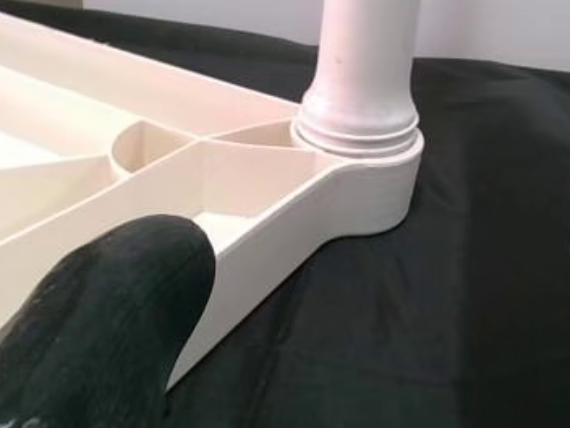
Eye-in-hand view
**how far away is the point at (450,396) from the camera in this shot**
20.8 centimetres

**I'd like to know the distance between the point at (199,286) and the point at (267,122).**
20.6 centimetres

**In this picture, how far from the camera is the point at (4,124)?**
34.2 centimetres

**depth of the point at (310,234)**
25.8 centimetres

